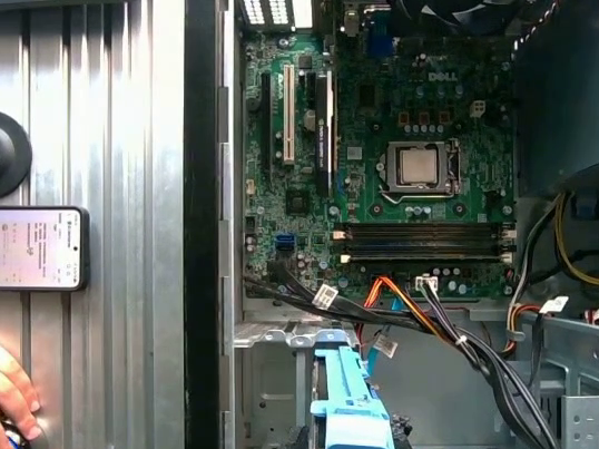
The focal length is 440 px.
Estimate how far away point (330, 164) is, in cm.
33.3
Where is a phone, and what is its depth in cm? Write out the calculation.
Pixel: (32, 247)
Endpoints: (26, 207), (26, 290)
Size in the image = 290 − 207 = 83 px
Real size ≈ 7.7 cm
Distance = focal length × real size ÷ size in the image = 440 × 7.7 ÷ 83 = 40.8 cm
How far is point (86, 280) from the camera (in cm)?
41.0
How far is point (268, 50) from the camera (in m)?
0.401
